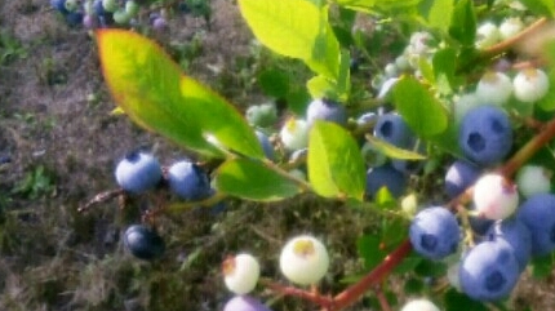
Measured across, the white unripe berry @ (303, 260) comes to 0.5 in.
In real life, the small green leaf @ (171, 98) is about 1.8 in long.
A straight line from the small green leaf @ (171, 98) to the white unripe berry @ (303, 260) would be 2.4 in long.
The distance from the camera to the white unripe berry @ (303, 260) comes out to 14.2 in.
